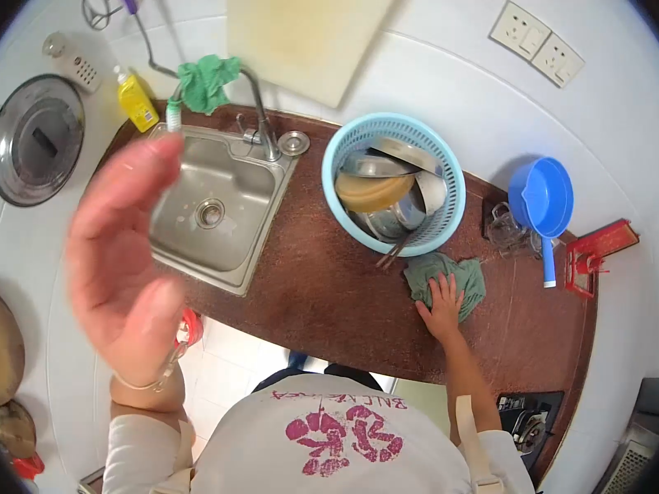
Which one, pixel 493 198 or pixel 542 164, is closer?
pixel 542 164

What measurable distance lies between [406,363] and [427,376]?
0.230 feet

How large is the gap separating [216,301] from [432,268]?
50.6 centimetres

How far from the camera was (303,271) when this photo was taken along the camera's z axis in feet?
1.853

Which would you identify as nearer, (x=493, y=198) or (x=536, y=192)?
(x=536, y=192)

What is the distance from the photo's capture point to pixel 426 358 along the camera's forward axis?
529 mm

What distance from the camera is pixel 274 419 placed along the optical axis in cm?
20.9

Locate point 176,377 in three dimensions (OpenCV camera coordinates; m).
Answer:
(-0.181, 0.156, 0.231)

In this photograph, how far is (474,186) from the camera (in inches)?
24.88

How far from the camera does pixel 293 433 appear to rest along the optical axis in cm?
19.8

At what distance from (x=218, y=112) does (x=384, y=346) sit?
0.773m

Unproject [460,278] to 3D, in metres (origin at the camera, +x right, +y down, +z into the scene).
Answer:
(0.326, 0.079, 0.567)

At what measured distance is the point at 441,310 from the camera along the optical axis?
508 mm

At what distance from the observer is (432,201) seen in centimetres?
47.5

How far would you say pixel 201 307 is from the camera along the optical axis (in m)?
0.521

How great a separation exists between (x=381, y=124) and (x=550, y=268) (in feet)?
1.613

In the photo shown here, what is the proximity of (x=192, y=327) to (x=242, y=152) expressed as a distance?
0.861m

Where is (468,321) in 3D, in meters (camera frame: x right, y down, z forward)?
(0.352, 0.190, 0.554)

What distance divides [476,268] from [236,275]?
1.942 feet

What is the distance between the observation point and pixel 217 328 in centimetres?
118.6
